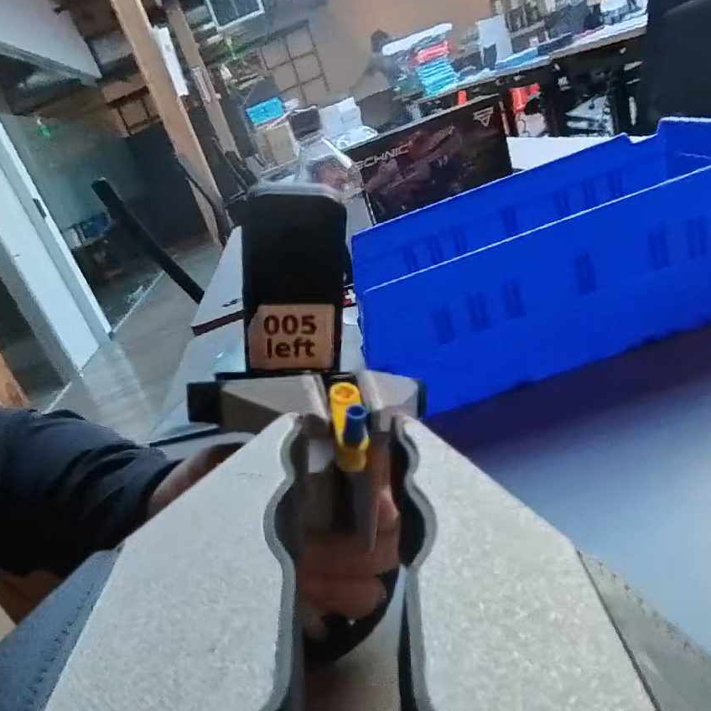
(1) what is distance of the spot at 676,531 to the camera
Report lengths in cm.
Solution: 28.9 centimeters
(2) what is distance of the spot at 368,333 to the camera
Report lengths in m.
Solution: 0.444 meters
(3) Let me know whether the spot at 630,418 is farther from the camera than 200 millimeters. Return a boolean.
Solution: True
